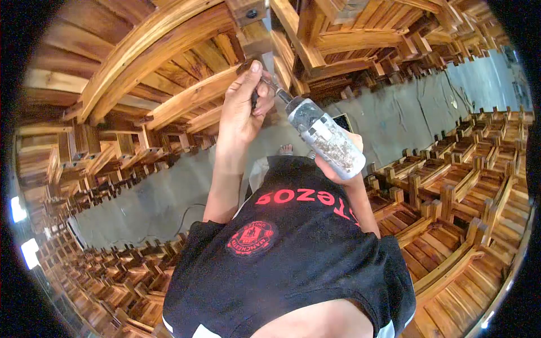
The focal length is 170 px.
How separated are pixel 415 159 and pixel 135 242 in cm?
310.0

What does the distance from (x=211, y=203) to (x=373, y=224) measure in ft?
1.152

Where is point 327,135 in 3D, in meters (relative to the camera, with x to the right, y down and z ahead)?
(0.063, -0.036, 0.204)

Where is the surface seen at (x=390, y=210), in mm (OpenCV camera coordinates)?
(654, 258, 800)

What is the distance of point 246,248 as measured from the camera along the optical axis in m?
0.179

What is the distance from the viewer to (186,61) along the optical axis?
1.069 ft

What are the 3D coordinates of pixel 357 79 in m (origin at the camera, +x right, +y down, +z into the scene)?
(0.669, -0.693, 1.185)

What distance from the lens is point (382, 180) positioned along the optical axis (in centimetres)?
108.5

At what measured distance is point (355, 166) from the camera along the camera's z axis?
20.9cm

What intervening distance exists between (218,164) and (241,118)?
89 mm

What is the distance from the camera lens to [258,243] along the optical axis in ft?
0.603

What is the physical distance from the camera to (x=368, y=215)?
0.314 meters

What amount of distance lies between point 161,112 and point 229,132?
402 millimetres

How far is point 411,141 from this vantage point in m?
1.301

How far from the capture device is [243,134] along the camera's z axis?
0.258m

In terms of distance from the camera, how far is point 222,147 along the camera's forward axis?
26.1 cm
